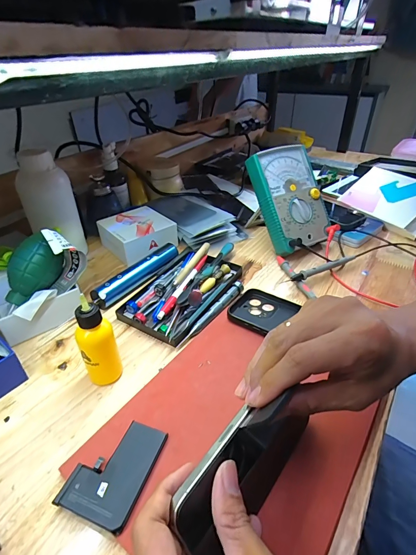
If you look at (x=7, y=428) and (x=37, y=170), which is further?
(x=37, y=170)

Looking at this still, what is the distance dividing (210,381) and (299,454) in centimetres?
10.4

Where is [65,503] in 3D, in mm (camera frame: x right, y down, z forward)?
(-106, 168, 237)

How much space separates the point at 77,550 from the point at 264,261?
414 millimetres

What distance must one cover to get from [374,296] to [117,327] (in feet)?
1.154

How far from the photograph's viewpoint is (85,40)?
8.55 inches

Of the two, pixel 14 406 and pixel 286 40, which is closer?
pixel 14 406

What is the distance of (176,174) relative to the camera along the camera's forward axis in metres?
0.676

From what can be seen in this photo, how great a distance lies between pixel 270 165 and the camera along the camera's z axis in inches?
20.12

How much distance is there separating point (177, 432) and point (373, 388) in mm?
168

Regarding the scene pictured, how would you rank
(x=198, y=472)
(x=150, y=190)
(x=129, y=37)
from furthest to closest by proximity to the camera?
(x=150, y=190) > (x=129, y=37) > (x=198, y=472)

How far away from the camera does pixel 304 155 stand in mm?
531

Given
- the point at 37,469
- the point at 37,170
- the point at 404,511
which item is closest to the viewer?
the point at 37,469

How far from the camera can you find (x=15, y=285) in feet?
1.309

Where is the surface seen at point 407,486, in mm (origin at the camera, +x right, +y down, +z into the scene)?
(241, 253, 384)

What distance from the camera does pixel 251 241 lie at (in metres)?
0.582

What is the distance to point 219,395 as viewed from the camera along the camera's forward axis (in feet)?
1.035

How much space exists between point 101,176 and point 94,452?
458mm

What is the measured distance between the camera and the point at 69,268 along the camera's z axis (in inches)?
16.88

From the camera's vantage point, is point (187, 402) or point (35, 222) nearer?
point (187, 402)

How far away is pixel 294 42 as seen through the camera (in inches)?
18.97

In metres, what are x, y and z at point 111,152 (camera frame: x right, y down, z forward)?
(-0.180, -0.233, 0.593)

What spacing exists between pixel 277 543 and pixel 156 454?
0.356ft
